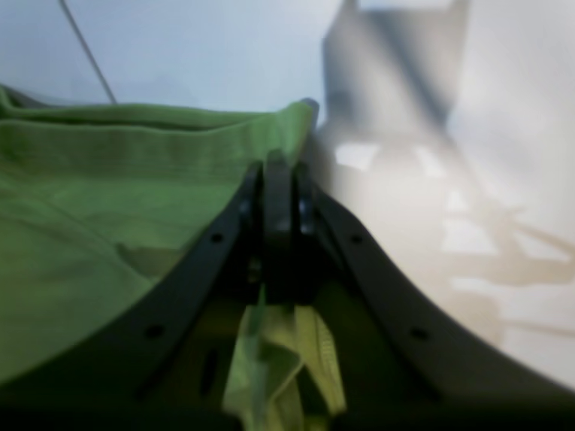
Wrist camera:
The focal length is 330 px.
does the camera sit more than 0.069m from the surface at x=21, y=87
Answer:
Yes
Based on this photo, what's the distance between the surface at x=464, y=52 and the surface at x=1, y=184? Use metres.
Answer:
Straight line: 0.172m.
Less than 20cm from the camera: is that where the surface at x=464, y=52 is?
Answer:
Yes
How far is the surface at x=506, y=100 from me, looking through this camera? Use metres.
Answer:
Looks like 0.100m.
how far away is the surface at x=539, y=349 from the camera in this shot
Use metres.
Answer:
Depth: 0.154m.
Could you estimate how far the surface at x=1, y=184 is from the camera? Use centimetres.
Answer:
I'd estimate 12.9cm.
